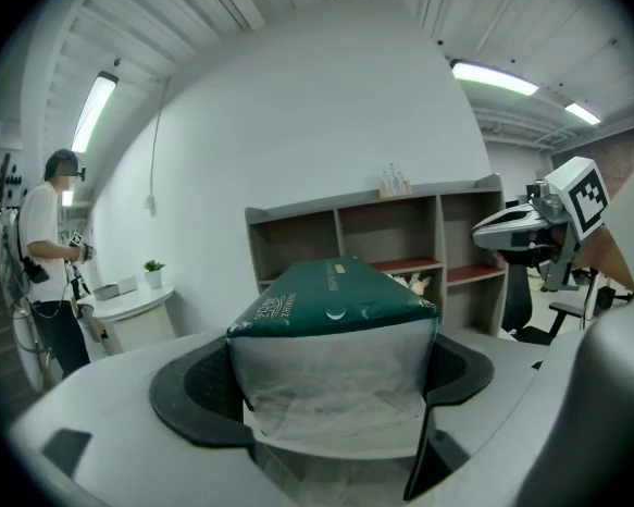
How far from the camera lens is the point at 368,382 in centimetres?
7.7

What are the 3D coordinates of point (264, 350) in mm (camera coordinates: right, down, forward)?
(-27, 50, 77)

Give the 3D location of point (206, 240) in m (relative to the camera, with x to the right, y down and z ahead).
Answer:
(-0.580, -0.061, 0.774)

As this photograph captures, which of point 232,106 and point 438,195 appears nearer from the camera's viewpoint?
point 438,195

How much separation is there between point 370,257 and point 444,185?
394 mm

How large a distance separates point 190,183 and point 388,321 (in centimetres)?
109.5

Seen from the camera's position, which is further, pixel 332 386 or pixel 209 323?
pixel 209 323

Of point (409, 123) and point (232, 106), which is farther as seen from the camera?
point (232, 106)

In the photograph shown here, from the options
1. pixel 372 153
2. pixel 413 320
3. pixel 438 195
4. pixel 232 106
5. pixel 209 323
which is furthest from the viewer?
pixel 209 323

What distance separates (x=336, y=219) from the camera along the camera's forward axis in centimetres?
47.1

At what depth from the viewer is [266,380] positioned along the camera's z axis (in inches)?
3.17

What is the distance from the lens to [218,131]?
67.3 cm

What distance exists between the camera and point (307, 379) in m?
0.079

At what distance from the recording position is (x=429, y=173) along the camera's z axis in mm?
489

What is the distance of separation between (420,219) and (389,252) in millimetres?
168

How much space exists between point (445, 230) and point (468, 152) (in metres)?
0.341

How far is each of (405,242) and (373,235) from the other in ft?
0.392

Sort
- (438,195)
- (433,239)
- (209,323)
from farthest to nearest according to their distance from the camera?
(209,323) > (433,239) > (438,195)

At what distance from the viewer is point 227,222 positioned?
722 millimetres

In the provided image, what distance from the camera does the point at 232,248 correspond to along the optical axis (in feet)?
2.413

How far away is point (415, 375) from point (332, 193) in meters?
0.594

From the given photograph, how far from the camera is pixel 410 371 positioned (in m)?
0.078

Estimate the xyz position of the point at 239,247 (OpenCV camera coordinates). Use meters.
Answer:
(-0.356, -0.026, 0.724)
